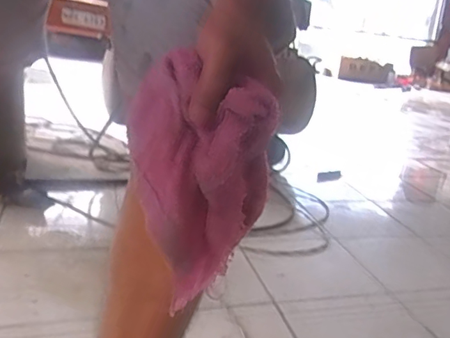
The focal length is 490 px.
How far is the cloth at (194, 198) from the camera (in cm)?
40.0
